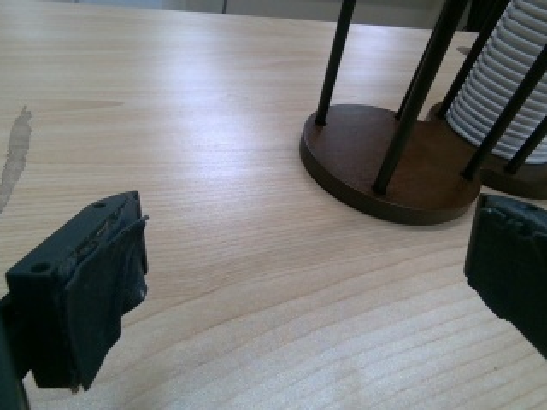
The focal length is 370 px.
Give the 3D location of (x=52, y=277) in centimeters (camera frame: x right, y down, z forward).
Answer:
(-3.4, 1.1, 5.7)

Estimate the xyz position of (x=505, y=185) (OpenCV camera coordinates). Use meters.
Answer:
(0.142, -0.012, 0.228)

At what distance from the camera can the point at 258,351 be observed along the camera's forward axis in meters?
0.127

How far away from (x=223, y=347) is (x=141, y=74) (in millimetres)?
212

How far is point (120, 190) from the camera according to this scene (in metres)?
0.173

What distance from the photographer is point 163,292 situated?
13.8 centimetres

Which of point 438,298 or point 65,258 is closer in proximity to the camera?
point 65,258

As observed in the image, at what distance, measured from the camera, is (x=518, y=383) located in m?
0.137

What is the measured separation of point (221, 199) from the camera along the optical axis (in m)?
0.181

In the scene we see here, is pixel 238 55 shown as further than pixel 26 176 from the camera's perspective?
Yes

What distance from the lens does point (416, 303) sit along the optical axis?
0.156m

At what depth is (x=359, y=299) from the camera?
0.152 metres

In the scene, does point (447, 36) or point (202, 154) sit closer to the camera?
point (447, 36)

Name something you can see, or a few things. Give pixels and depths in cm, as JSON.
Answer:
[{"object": "stacked cups", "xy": [496, 77], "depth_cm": 22.7}, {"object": "rack", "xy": [411, 168], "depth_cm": 21.0}]

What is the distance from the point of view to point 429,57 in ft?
0.475

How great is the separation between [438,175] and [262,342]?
14.2cm

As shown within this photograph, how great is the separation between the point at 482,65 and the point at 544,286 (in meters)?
0.207

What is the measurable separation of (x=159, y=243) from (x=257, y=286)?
1.76 inches
